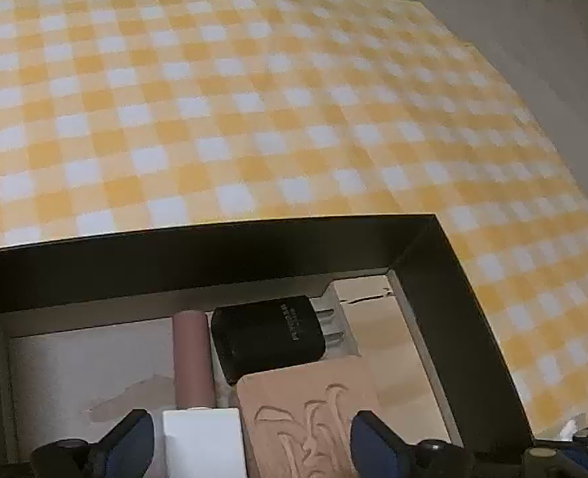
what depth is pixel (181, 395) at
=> Maybe 19.6 cm.
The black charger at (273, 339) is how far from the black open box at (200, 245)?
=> My estimate is 5.5 cm.
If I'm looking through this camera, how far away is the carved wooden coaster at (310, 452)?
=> Maybe 19.1 cm.
